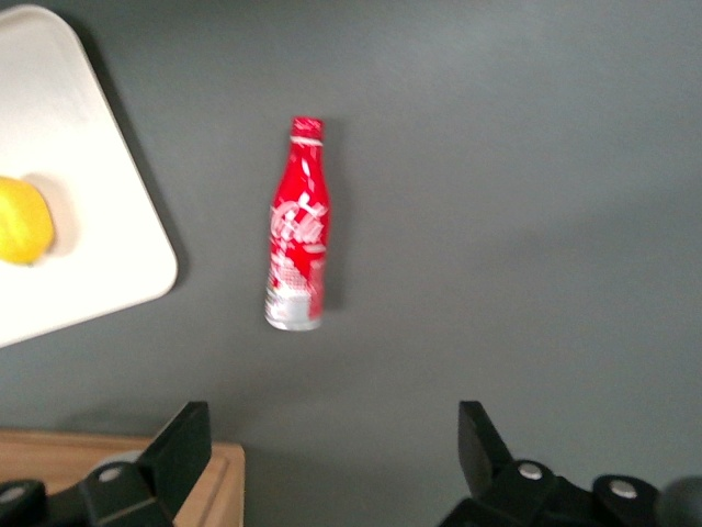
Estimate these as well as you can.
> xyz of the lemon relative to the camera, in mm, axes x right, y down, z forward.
(-287, -39, 363)
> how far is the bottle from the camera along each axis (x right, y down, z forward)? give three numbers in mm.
(-46, -48, 352)
